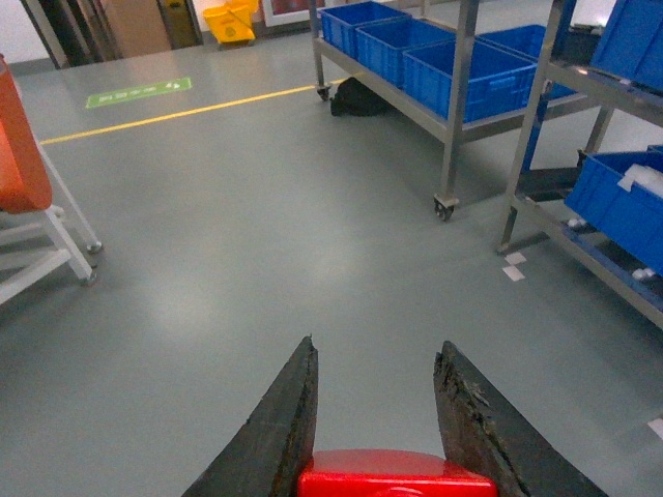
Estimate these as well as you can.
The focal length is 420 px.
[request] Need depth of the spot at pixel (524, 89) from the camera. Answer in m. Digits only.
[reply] 1.49
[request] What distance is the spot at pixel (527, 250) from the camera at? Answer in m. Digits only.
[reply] 1.54
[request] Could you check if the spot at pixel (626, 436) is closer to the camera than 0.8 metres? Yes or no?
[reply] No.
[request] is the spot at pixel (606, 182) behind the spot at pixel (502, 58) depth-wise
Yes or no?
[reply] No.
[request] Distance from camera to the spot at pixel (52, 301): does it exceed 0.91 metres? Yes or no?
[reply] Yes.
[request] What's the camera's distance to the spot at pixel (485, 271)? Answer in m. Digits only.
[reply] 1.47
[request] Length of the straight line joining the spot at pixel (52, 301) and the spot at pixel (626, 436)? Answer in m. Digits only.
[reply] 1.87
